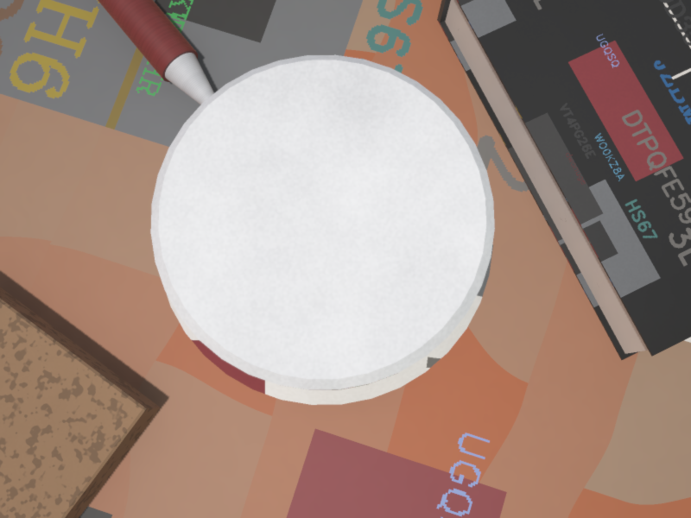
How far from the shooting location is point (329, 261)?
15.3 centimetres

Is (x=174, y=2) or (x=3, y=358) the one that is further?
(x=174, y=2)

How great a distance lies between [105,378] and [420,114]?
0.15 metres

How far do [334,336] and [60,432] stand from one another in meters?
0.14

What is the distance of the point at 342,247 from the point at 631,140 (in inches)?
5.74

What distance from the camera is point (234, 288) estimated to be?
0.499ft

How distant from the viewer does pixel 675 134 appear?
0.26 metres

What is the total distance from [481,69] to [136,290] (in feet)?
0.48

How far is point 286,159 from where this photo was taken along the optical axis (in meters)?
0.16

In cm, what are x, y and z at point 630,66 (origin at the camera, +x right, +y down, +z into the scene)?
(9.6, -6.5, 26.2)

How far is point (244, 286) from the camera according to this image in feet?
0.50

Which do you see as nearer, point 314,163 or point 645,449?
point 314,163

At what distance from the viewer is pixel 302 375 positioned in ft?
0.49

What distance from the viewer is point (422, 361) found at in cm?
16.7

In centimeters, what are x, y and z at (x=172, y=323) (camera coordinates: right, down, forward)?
(-6.1, 2.3, 27.5)

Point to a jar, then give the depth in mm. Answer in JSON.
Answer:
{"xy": [323, 229], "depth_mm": 154}

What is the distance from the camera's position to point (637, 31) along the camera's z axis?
26.4cm

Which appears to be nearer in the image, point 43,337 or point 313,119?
point 313,119
